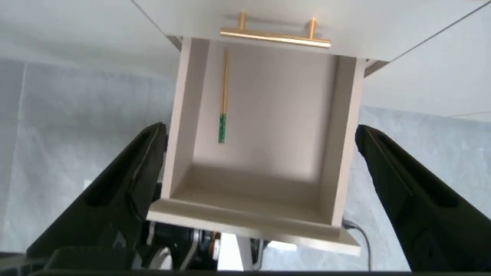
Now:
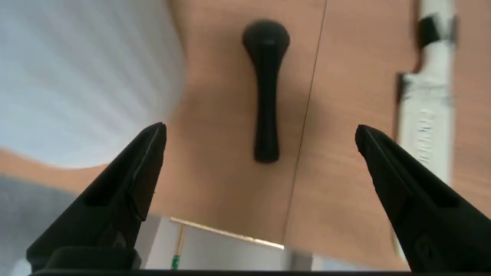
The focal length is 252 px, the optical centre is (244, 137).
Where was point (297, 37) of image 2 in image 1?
out of view
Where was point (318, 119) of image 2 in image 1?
out of view
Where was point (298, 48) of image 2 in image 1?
out of view
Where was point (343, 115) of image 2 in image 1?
out of view
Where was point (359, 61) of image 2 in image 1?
out of view
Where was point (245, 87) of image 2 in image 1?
out of view
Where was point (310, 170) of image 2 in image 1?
out of view
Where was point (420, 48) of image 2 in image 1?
out of view
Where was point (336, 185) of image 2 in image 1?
out of view
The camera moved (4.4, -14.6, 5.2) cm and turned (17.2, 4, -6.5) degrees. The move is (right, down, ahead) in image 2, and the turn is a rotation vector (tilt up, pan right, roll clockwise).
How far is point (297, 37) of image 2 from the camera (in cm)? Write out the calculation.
In image 1: out of view, so can't triangulate
Depth ≈ 23.9 cm
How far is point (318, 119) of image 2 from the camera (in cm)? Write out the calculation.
In image 1: out of view, so can't triangulate
Depth ≈ 21.0 cm
